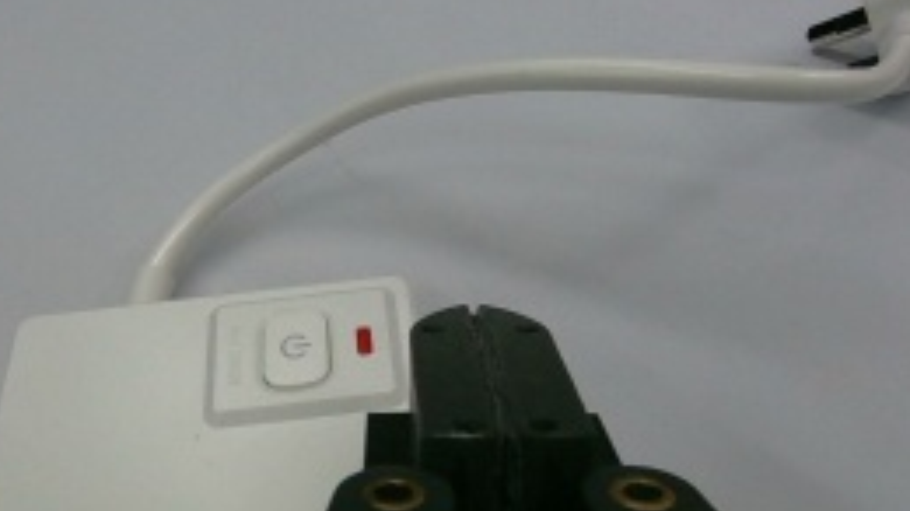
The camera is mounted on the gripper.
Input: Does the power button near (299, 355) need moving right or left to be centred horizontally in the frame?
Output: right
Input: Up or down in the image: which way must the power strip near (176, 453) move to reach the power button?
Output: up
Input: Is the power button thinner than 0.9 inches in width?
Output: yes
